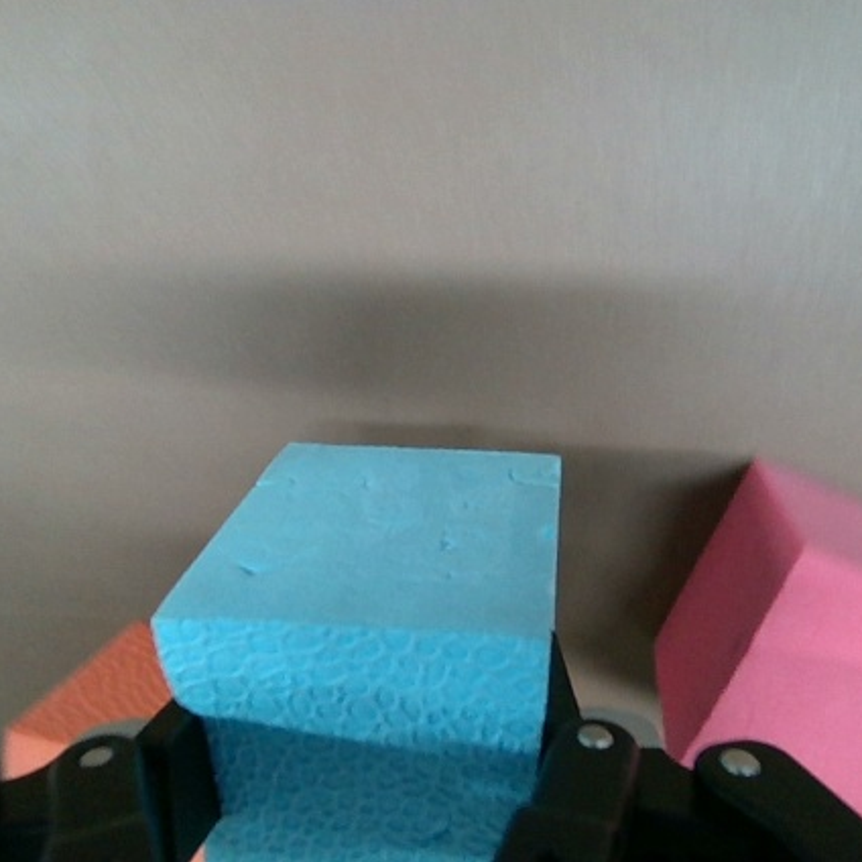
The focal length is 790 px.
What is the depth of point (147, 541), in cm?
24.7
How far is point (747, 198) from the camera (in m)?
0.19
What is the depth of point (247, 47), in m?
0.21
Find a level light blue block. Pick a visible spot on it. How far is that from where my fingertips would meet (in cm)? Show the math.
Where the fingertips would meet: at (387, 665), depth ≈ 16.4 cm
Level light blue block: at (368, 600), depth ≈ 11.3 cm
Ahead = object depth − fingertip depth = 11.3 − 16.4 = -5.1 cm
Right of the fingertips ≈ 0.1 cm
Down from the fingertips ≈ -2.8 cm
Straight-line distance = √(ahead² + right² + down²) = √((-5.1)² + 0.1² + (-2.8)²) = 5.8 cm
